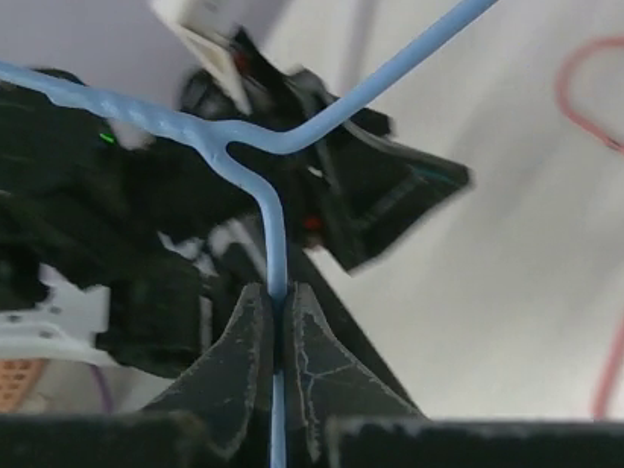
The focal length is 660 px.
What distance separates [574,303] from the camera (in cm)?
38.4

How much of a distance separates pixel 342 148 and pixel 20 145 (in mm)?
135

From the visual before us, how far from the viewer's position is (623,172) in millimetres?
380

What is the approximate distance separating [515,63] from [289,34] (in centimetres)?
26.9

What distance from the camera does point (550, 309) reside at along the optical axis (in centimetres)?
39.5

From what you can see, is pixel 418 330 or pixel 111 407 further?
pixel 111 407

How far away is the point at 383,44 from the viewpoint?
0.546m

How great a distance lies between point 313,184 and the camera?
0.309 meters

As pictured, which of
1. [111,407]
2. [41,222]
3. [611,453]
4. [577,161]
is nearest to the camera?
[611,453]

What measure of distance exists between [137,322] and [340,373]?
1.237 ft

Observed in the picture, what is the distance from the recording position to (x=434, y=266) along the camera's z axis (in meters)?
0.462

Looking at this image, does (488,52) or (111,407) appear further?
(111,407)

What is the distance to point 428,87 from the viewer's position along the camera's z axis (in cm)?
49.9

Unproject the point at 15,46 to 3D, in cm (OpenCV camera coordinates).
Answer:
(-29.5, -18.7, 63.7)

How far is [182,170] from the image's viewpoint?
0.998ft

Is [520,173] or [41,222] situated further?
[520,173]

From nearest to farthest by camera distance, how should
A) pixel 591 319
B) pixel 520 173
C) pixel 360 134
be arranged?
1. pixel 360 134
2. pixel 591 319
3. pixel 520 173

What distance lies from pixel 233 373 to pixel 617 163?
352 millimetres

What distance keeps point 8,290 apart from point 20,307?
0.021 m

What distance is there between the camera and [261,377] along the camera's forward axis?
0.092 meters

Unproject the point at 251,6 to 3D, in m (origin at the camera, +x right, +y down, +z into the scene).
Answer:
(-0.068, -0.253, 0.724)

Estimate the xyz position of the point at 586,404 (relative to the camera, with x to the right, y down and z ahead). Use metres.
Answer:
(0.151, 0.094, 0.368)

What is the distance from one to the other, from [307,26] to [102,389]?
0.466 metres
